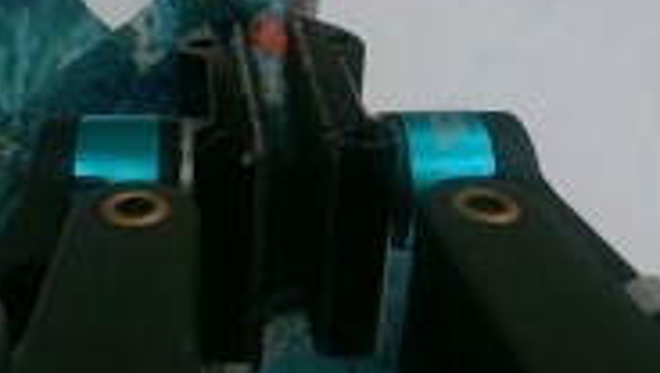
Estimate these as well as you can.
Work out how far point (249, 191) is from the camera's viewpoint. ~8.7 cm.
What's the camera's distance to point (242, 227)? ~8.7 cm.
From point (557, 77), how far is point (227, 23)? ~13.0 cm.
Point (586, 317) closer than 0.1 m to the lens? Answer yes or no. Yes.
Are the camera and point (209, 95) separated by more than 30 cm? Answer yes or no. No.
